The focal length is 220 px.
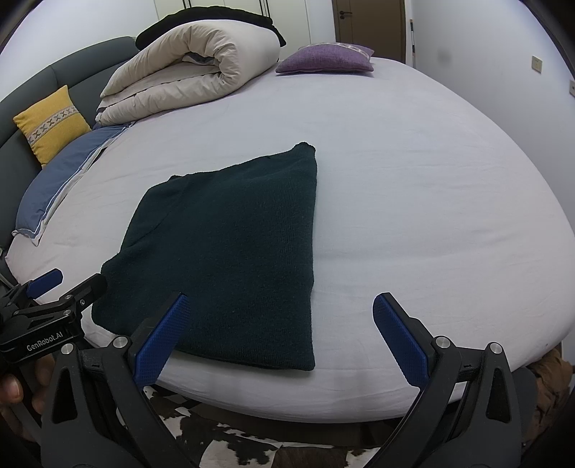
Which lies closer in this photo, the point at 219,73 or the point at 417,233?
the point at 417,233

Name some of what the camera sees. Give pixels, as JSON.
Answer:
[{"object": "cowhide rug", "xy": [222, 432]}]

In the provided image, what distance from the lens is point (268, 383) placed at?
16.4 centimetres

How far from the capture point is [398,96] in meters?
0.525

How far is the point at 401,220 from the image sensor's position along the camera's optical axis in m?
0.247

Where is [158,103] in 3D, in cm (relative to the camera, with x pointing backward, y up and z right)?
(-72.0, 56.4, -53.4)

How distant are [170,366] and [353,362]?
0.182 m

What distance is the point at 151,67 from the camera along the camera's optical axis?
2.082ft

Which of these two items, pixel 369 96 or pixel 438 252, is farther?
pixel 369 96

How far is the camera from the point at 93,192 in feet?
1.492

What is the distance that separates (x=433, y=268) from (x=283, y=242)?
0.552ft

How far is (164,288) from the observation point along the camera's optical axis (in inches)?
7.61

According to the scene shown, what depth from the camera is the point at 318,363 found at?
0.168 metres

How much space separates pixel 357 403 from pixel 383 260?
0.148 metres

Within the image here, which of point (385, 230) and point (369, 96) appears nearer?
point (385, 230)

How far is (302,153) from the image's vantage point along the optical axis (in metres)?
0.314

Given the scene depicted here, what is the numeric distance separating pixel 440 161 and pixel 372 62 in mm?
1063

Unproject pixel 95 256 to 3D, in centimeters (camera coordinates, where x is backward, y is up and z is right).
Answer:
(-29.5, -3.8, -34.0)
